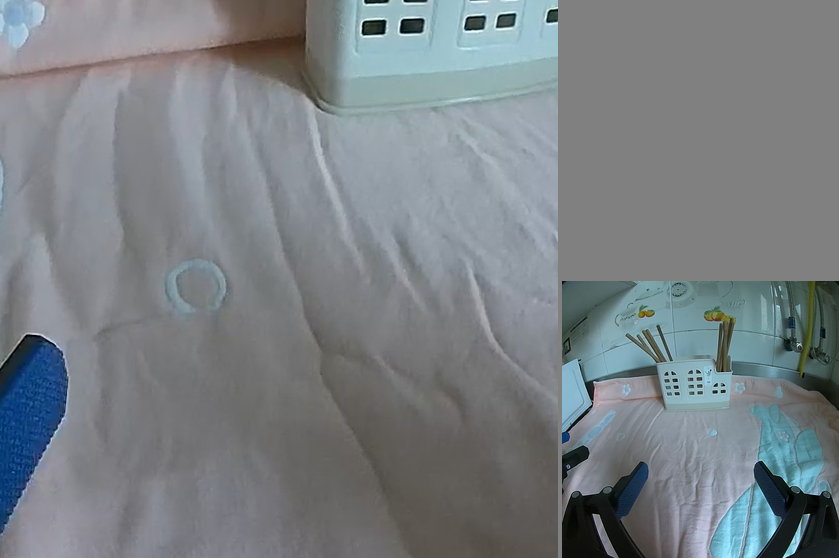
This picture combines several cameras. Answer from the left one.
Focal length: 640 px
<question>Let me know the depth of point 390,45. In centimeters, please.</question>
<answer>Maybe 33.5 centimeters.</answer>
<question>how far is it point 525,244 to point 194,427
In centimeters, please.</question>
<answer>Looks like 17.1 centimeters.</answer>
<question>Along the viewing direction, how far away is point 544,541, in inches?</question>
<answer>I'd say 7.4 inches.</answer>
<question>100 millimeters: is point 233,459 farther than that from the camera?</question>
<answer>Yes.</answer>
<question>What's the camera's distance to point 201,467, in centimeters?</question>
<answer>It's about 21.2 centimeters away.</answer>
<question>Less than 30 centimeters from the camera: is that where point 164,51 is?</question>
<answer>No.</answer>
